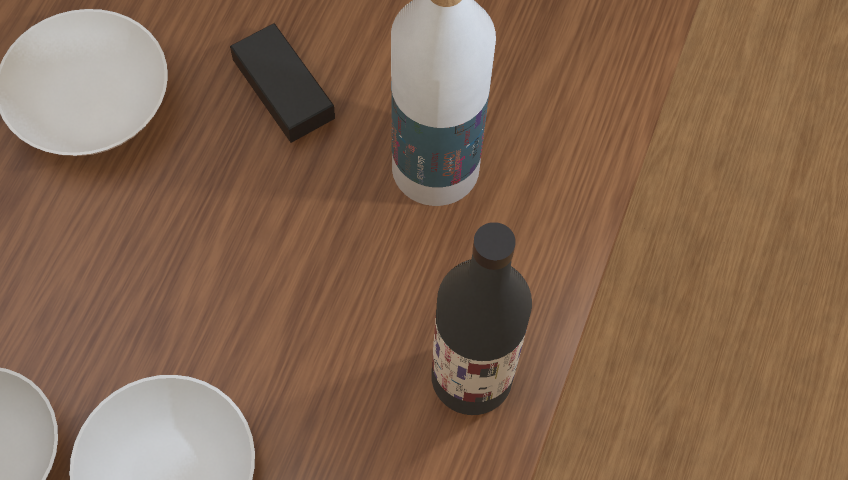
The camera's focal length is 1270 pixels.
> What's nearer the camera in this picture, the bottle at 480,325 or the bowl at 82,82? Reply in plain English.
The bottle, I think.
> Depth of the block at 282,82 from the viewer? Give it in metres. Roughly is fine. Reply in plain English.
It's 1.3 m away.
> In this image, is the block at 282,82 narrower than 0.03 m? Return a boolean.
False
